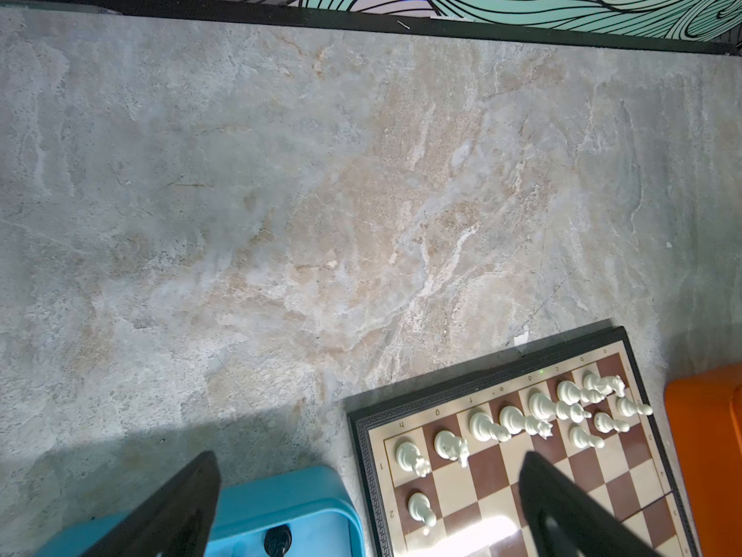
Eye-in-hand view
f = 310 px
1. Horizontally in the photo, is the path from the black pawn seen at x=278, y=538 to the white pawn seen at x=413, y=463 to the right or to the left?
(1) right
(2) left
1
2. With a forward move of 50 mm, do the fingertips end up short of where they'd be level with the board seen at x=623, y=472?
(1) Yes
(2) No
1
3. Are the parallel jaws to the right of the board seen at x=623, y=472?
(1) No
(2) Yes
1
4. Measured against the blue tray seen at x=302, y=500, does the board seen at x=623, y=472 sit left or right in the frame?
(1) left
(2) right
2
5. Look at the board seen at x=623, y=472. Is the blue tray seen at x=302, y=500 closer to the camera than that, or farther?
(1) farther
(2) closer
2
